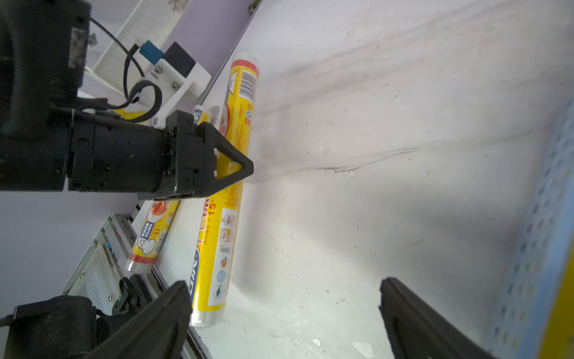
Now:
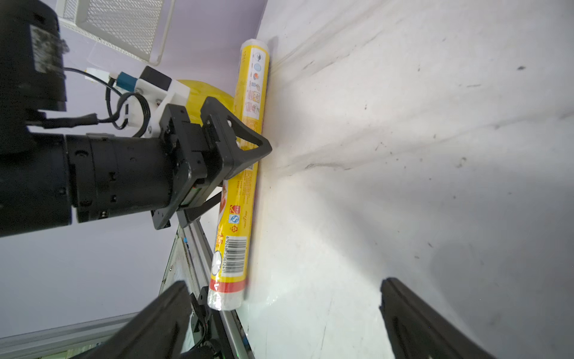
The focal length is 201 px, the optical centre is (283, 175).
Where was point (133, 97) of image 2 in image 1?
moved
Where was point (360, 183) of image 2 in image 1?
[255, 192]
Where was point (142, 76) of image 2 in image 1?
moved
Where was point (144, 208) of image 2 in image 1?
[126, 193]
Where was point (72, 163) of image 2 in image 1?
moved
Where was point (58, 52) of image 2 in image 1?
moved
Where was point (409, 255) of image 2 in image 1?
[270, 221]
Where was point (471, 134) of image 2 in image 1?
[293, 173]
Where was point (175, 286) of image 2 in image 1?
on the gripper
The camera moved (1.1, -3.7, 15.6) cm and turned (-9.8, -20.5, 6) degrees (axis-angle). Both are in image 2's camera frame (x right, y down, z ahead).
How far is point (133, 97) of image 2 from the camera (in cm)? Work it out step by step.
Match in image 1: it moved, so can't triangulate
Depth by eye ≈ 20.1 cm
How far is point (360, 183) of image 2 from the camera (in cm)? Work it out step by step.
Match in image 1: (255, 192)
Lens distortion: small
Without the rotation = (255, 192) rotated by (9.8, 20.5, -6) degrees = (328, 156)
Parallax in x = 328 - 360 = -32 px
Pixels from centre = 328 - 283 = 45 px
Depth = (focal length * move right - pixels from centre * move ahead) / parallax = (201 * 1.1 - 45 * 15.6) / (-32) = (221.1 - 702) / (-32) = -480.9 / (-32) = 15.0 cm
